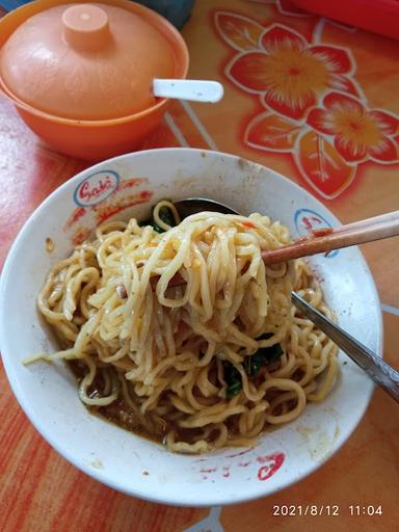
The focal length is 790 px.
Do you know how wide the lid knob is? Give it in centimetres.
2.9 cm.

